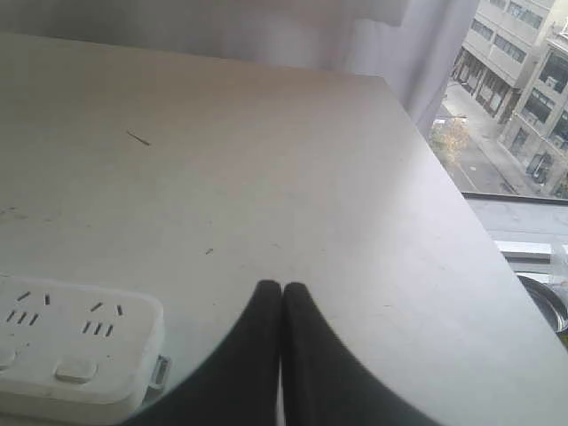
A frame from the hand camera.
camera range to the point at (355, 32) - 30.1 in.
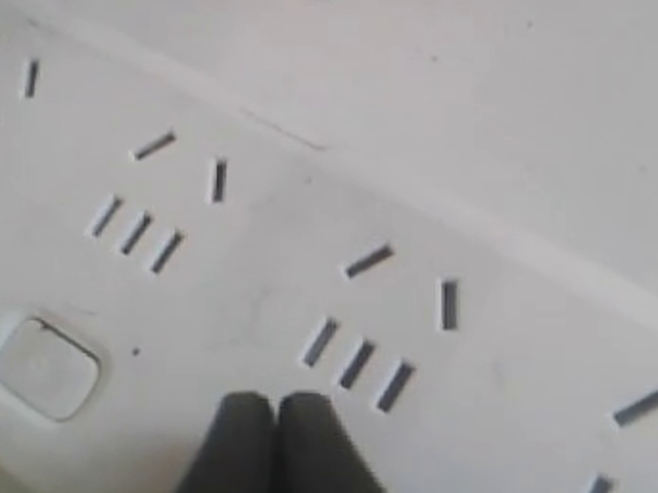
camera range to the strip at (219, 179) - 5.5 in.
